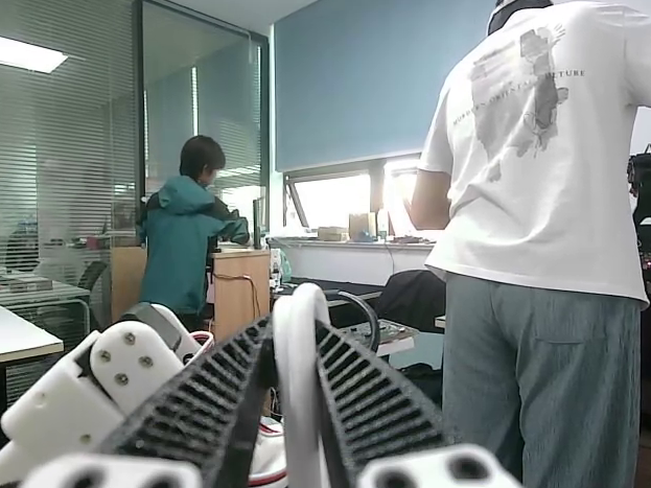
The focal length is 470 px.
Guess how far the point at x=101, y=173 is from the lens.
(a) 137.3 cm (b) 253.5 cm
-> b
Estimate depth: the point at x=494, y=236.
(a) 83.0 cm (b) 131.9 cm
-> a
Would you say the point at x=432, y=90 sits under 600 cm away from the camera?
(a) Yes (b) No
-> a
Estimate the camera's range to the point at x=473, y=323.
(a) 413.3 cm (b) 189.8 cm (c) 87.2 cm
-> c
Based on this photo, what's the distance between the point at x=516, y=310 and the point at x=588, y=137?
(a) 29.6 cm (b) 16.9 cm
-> a
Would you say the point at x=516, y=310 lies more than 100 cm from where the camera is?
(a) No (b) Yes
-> a
